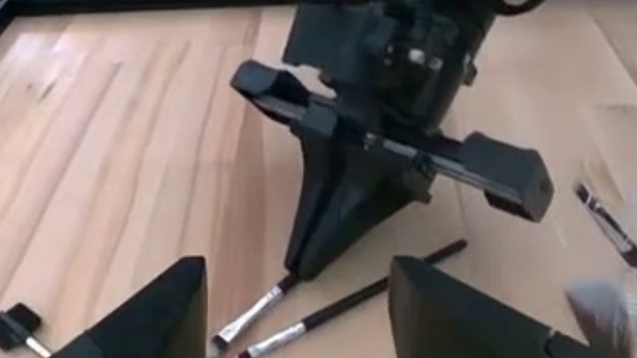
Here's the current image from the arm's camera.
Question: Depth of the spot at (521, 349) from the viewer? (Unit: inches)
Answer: 2.9 inches.

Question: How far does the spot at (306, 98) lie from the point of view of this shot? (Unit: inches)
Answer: About 14.6 inches.

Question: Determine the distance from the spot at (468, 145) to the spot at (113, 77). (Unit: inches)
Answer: That's roughly 12.2 inches.

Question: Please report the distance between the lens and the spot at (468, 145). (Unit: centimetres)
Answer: It's about 30.7 centimetres away.

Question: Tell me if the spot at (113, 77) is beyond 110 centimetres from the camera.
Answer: No.

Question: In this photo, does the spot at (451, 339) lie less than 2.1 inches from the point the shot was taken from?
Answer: No.

